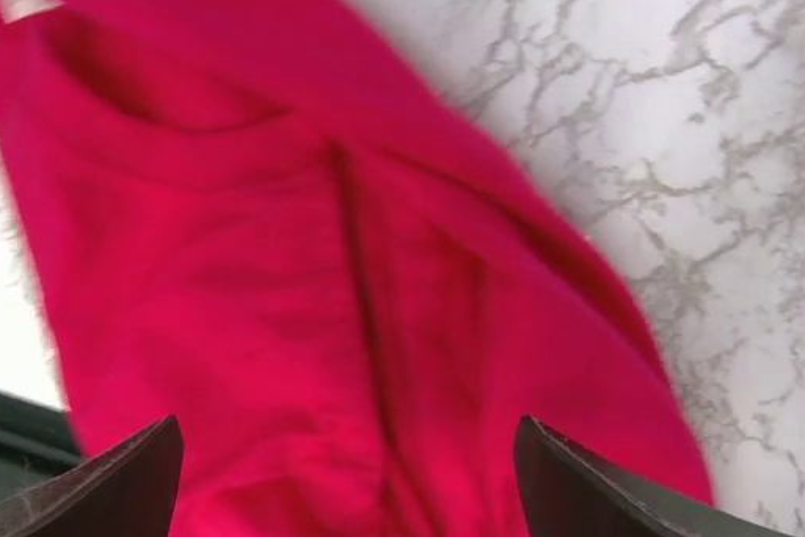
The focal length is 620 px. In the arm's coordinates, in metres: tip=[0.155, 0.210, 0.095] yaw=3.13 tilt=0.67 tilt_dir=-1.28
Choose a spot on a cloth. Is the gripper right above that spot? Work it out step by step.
Cloth: at (287, 255)
Where the gripper would land: (396, 359)
Error right in the image ≈ -0.039 m
Error up in the image ≈ 0.037 m
Image right, in the arm's axes = (cos(yaw), sin(yaw)) = (cos(3.13), sin(3.13)) = (-1.000, 0.012)
Image up, in the arm's axes = (-sin(yaw), cos(yaw)) = (-0.012, -1.000)
Move = error right × image right + error up × image up = -0.039 × (-1.000, 0.012) + 0.037 × (-0.012, -1.000) = (0.039, -0.037) m
Goal = tip + move = (0.155, 0.210) + (0.039, -0.037) = (0.194, 0.173) m
Length of the move = √(0.039² + (-0.037)²) = 0.054 m
Lined up (within 0.02 m)? 0.054 ≥ 0.02, so no
